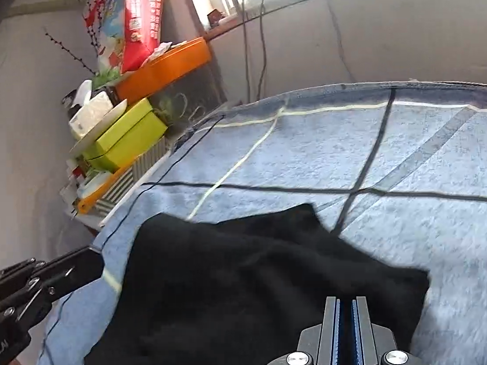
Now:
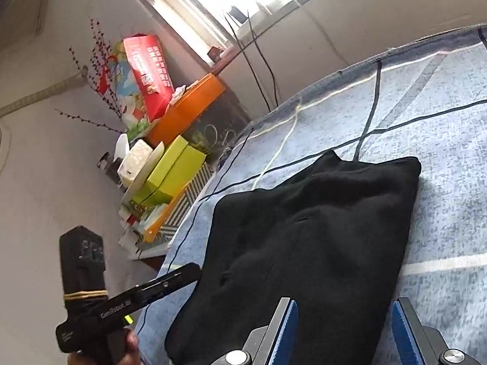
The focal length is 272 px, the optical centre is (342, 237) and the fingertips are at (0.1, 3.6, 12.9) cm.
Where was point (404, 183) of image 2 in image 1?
[403, 307]
